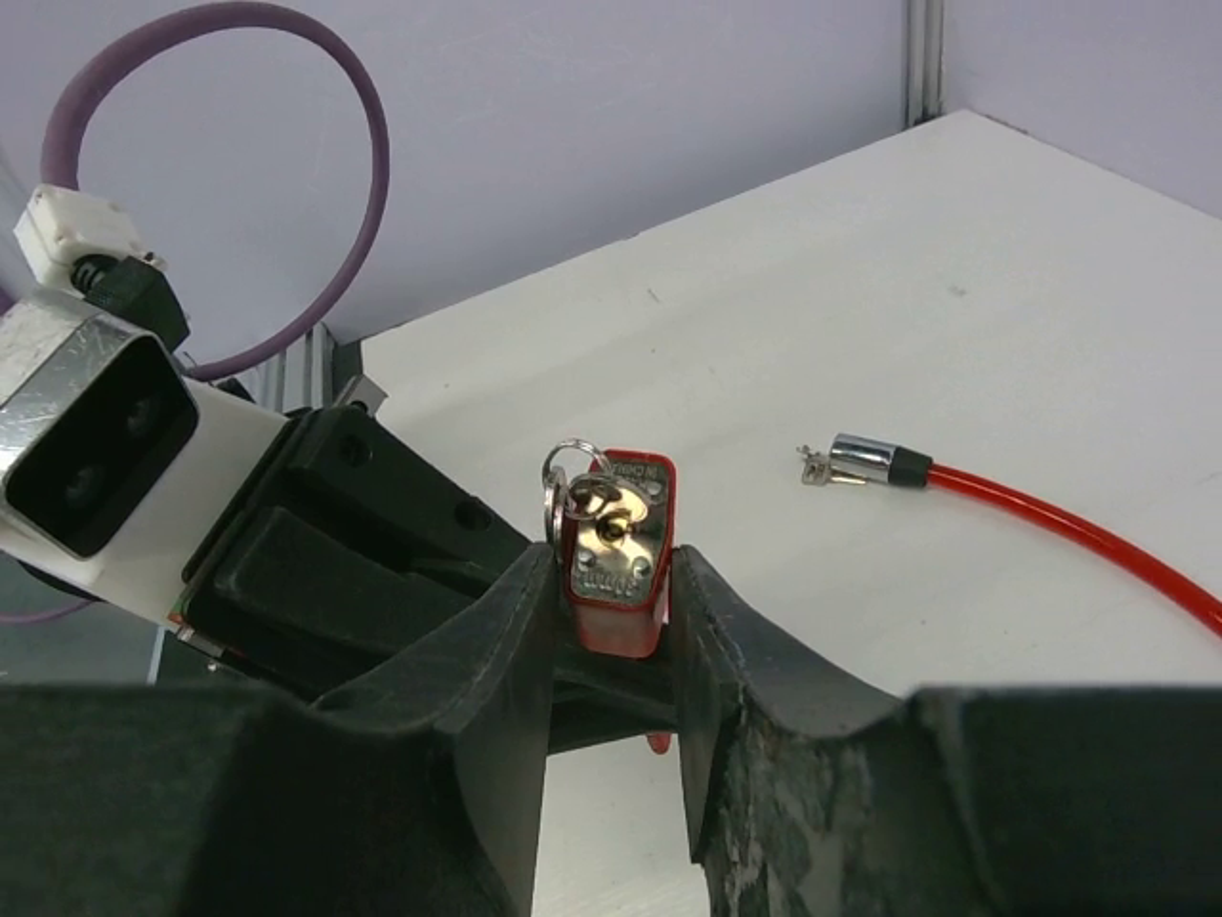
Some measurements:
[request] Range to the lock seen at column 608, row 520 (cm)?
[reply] approximately 13.7 cm
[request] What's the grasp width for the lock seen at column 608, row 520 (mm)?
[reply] approximately 21 mm
